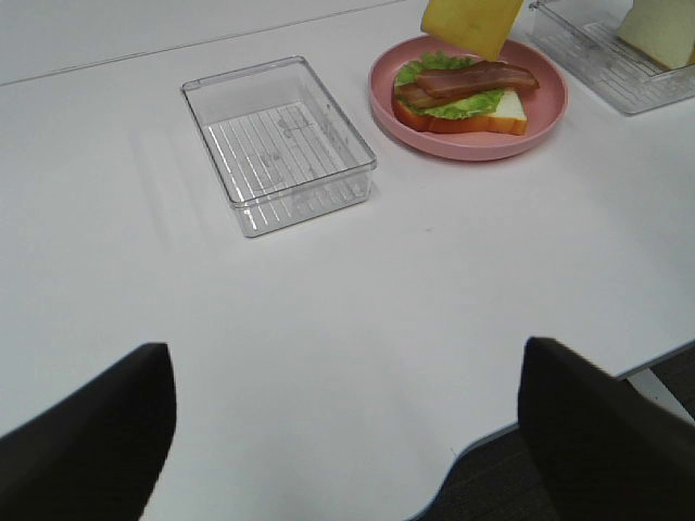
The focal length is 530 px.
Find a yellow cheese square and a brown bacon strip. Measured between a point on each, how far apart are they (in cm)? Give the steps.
Yellow cheese square: pixel (476, 26), depth ~ 51.8 cm
Brown bacon strip: pixel (452, 84), depth ~ 56.2 cm
Offset in the image plane ~ 4.4 cm
Depth offset = 56.2 - 51.8 = 4.4 cm
Distance = sqrt(offset in the image plane**2 + depth offset**2) = sqrt(4.4**2 + 4.4**2) = 6.2 cm
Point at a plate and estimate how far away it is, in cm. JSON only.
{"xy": [546, 102], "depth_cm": 57.3}
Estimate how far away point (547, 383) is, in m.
0.11
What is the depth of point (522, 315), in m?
0.42
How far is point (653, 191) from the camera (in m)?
0.51
